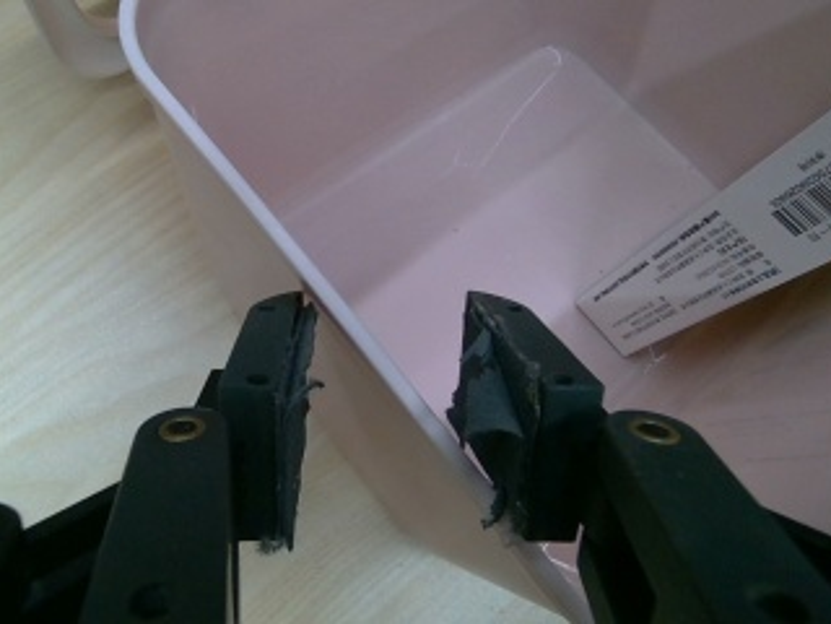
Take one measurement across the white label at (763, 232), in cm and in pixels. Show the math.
Actual size ≈ 3.1 cm
Endpoints: (730, 186), (796, 276)
Size in pixels = √((796 − 730)² + (276 − 186)²) = 112 px
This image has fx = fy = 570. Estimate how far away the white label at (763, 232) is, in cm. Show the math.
Depth = focal length × actual size / size in pixels = 570 × 3.1 / 112 = 15.8 cm
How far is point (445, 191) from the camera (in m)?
0.245
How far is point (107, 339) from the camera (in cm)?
21.3
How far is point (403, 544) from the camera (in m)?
0.200
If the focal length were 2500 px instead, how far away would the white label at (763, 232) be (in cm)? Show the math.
Depth = focal length × actual size / size in pixels = 2500 × 3.1 / 112 = 69.2 cm
